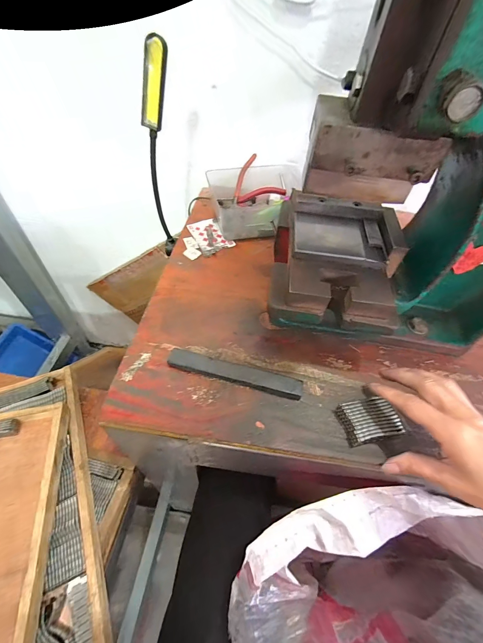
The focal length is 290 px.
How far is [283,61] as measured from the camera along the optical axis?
447 millimetres

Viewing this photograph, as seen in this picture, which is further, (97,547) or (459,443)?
(97,547)

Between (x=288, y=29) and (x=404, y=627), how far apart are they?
840 millimetres

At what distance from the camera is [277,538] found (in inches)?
12.70

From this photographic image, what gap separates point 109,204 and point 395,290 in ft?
2.61

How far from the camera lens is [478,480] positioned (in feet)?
0.71

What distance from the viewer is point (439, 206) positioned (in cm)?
30.3

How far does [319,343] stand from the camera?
372mm

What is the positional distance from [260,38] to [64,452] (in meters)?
0.67

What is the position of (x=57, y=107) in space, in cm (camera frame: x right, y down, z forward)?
(-42.4, -49.3, 66.7)

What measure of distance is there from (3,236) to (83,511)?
687mm

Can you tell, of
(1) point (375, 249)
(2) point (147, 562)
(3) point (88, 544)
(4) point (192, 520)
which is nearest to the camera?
(1) point (375, 249)

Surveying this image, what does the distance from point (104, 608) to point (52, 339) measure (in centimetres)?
91.5

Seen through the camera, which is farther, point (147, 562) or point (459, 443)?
point (147, 562)

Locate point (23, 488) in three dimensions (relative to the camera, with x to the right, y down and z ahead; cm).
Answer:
(-28.8, 22.1, 38.2)

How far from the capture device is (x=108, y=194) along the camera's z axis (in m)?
0.81

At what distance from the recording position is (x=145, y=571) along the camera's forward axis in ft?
2.15

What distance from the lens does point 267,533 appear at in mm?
326

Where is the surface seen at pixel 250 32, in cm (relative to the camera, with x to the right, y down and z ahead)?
(1.3, -42.3, 42.3)

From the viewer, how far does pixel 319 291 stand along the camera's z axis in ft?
0.94

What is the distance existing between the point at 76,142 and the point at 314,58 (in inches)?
23.41

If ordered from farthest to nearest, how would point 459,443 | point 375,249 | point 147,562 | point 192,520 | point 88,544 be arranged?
point 147,562 → point 192,520 → point 88,544 → point 375,249 → point 459,443

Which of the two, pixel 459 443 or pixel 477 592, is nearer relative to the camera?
pixel 459 443
